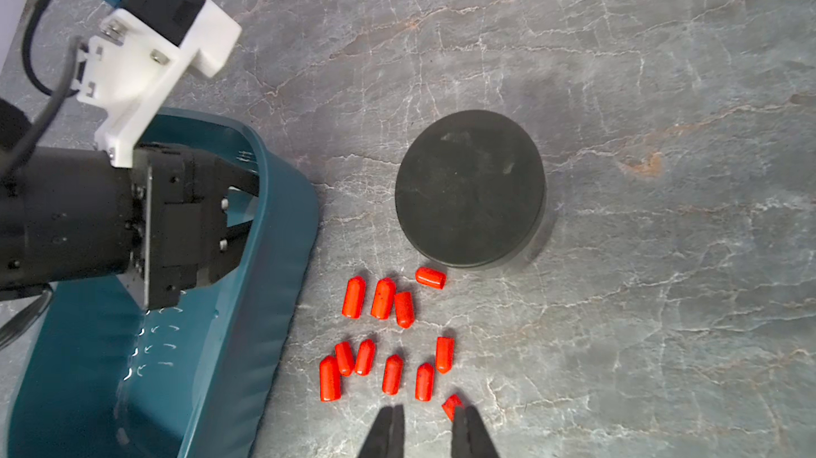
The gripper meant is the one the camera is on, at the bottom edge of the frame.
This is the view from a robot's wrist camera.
Is 3in more than the distance from the fingertips to the screw protection sleeves at (392, 373)? Answer yes or no.
=> no
